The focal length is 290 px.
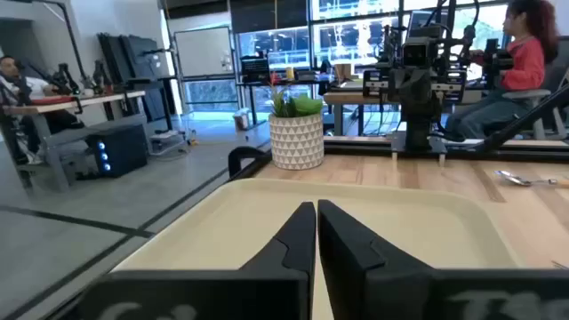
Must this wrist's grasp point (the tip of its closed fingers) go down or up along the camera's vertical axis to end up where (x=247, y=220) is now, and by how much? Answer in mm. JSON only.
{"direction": "down", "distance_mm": 74}

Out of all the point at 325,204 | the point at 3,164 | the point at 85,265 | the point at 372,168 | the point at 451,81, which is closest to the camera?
the point at 325,204

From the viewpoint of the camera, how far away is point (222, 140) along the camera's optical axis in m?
4.755

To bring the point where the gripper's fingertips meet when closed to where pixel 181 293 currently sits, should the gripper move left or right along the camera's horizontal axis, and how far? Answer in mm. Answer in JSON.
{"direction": "left", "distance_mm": 23}

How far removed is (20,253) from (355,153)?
259.0cm

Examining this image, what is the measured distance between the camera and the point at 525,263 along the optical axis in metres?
0.336

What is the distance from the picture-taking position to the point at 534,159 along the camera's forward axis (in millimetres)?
629

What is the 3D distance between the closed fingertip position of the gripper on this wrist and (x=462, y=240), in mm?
357

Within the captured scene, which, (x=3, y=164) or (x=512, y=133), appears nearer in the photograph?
(x=512, y=133)

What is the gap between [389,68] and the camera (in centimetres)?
56.7

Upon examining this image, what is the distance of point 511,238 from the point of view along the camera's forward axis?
377 mm

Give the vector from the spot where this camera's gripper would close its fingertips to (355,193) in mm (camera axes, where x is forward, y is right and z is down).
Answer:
(411, 113, 35)

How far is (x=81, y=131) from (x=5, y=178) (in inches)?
54.74

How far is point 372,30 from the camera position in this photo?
4.298m

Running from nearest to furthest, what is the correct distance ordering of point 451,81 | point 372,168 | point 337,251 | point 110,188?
point 337,251, point 451,81, point 372,168, point 110,188

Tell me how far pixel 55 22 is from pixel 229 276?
5605 mm

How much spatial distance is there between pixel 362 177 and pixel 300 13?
469.9 cm

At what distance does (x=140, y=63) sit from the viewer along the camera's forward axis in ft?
16.291

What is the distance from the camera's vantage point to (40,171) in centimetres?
346.1

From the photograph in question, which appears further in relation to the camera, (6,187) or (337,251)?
(6,187)

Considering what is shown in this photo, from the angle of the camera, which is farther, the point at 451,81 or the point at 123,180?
the point at 123,180

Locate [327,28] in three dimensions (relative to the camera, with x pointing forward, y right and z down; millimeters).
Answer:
(4502, 634, -2114)

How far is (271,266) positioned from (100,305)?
0.104ft

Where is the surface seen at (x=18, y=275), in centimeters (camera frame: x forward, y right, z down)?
(185.9, -175.1, 72.7)

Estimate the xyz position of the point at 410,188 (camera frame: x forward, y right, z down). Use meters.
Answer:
(0.552, 0.237, 0.047)

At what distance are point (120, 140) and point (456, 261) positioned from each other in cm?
393.2

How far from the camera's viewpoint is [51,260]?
1.970m
